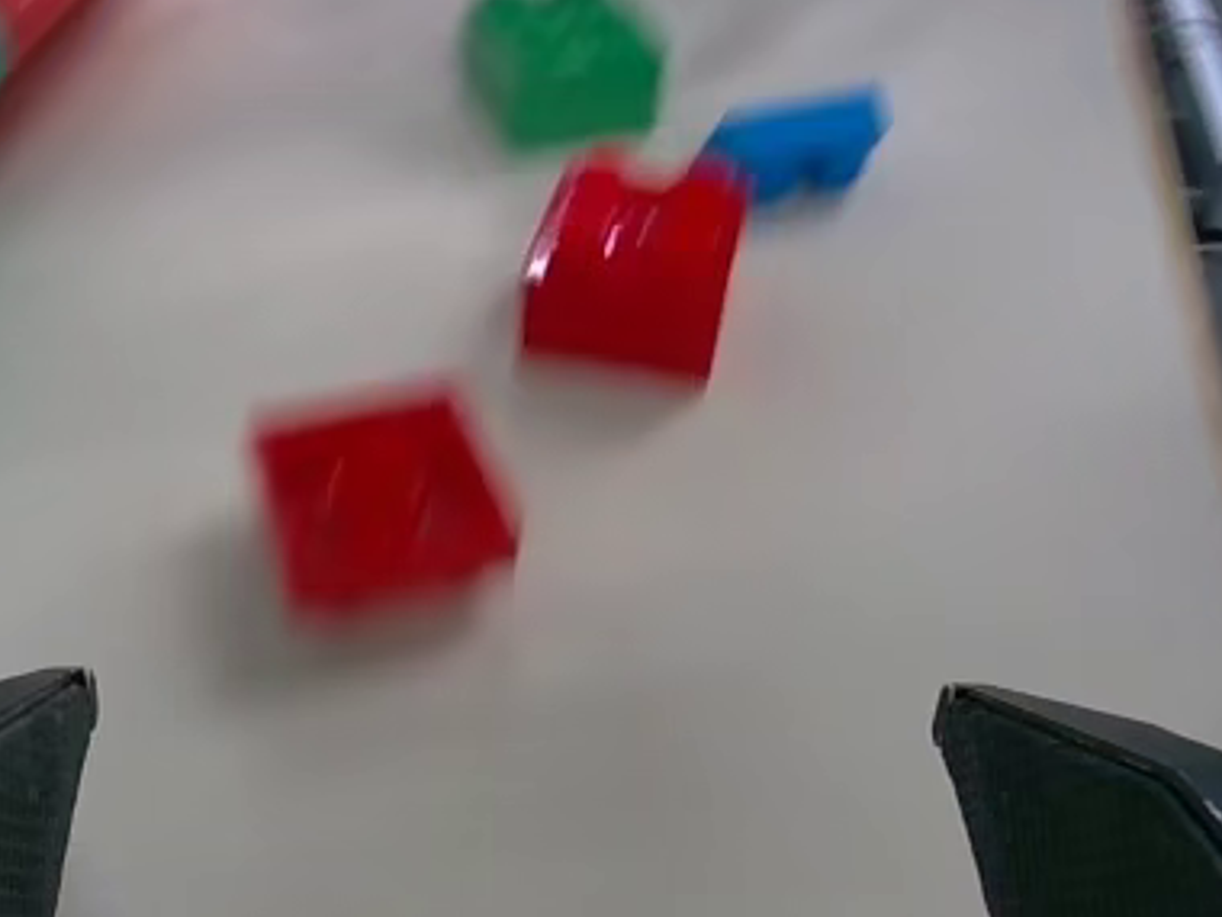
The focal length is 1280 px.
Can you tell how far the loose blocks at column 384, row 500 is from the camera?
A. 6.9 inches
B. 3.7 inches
A.
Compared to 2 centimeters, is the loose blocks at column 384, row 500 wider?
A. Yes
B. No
A.
